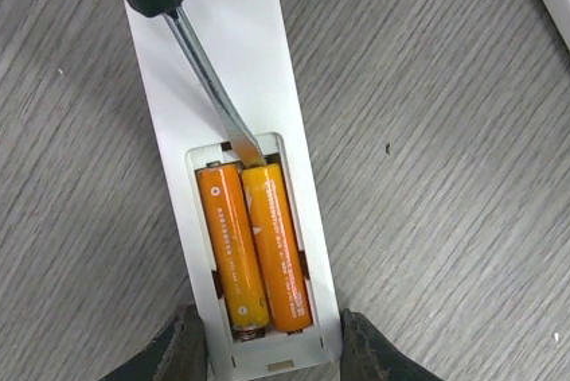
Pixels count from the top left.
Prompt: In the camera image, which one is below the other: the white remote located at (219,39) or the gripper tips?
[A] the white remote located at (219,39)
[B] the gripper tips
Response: [B] the gripper tips

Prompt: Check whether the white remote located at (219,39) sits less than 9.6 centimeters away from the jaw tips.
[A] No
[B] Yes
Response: [B] Yes

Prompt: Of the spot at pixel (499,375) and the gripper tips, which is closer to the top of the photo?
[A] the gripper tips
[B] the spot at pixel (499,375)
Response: [A] the gripper tips

